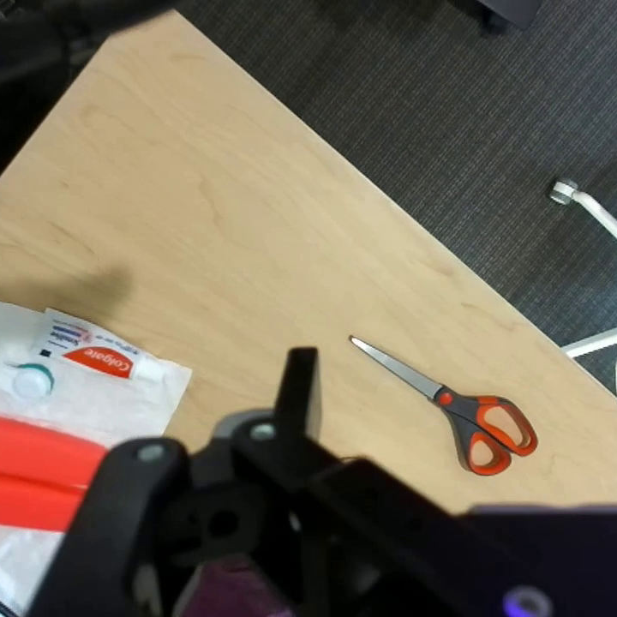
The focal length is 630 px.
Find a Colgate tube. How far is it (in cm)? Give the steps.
Pixel: (102, 354)
Edge pixels: (96, 370), (107, 331)
Size in the image = sqrt((107 - 96)^2 + (370 - 331)^2) = 41 px
Physical size: about 3.2 cm
Depth = focal length * physical size / size in the image = 630 * 3.2 / 41 = 49.2 cm
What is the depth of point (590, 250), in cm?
141.5
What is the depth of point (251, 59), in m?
1.180
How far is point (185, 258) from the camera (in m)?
0.500
